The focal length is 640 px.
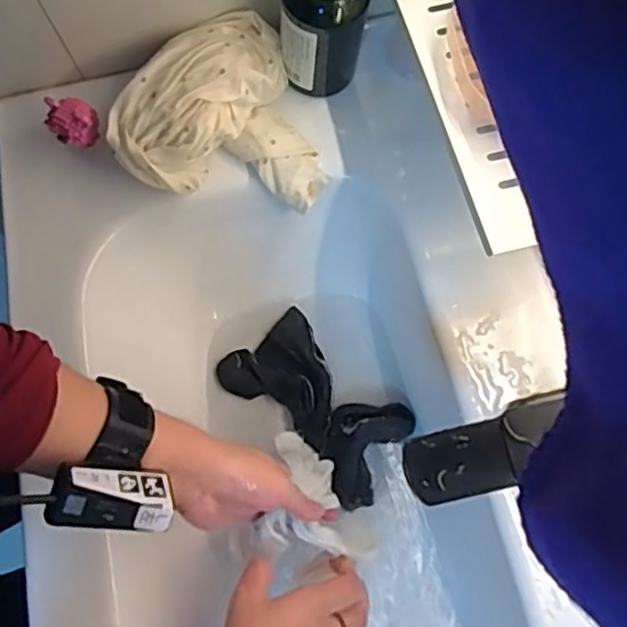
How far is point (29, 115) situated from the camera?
22.59 inches

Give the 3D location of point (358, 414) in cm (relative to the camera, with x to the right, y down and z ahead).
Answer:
(3.9, 8.7, 64.0)

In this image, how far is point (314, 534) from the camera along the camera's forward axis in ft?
1.795

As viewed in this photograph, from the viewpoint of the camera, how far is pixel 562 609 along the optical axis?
525 millimetres

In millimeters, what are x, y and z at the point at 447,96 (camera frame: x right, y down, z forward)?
(96, -159, 450)

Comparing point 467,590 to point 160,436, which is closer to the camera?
point 160,436

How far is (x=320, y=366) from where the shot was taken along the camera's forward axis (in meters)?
0.651

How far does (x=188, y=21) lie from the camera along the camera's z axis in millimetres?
531

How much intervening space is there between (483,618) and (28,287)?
478 mm

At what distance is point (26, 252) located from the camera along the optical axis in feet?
1.807

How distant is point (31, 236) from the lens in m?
0.558

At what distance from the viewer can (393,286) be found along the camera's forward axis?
649 mm

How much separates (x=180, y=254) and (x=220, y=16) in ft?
0.729

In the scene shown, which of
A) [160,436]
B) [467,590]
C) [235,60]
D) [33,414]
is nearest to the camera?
[33,414]

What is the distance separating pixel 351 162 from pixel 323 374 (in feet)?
0.675

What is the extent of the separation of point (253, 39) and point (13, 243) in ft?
0.913

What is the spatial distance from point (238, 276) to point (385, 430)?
0.196 meters

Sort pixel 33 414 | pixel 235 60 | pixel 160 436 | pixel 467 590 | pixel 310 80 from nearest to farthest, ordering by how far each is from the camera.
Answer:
pixel 33 414, pixel 160 436, pixel 235 60, pixel 310 80, pixel 467 590

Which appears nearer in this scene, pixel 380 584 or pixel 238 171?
pixel 238 171

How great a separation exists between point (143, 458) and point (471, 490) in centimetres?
20.7

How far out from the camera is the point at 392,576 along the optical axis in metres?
0.632

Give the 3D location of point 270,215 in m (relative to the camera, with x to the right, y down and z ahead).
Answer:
(-0.043, -0.097, 0.605)
